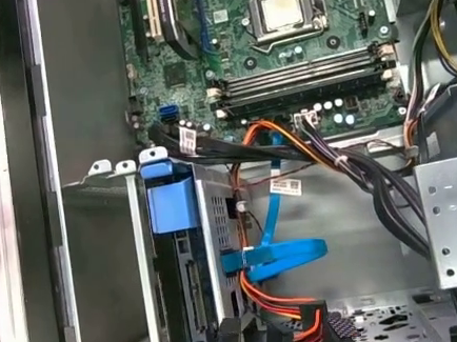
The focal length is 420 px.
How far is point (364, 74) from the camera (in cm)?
34.0
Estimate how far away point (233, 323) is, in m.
0.153
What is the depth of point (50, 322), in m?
0.229
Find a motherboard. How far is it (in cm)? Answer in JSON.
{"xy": [254, 18], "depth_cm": 38.2}
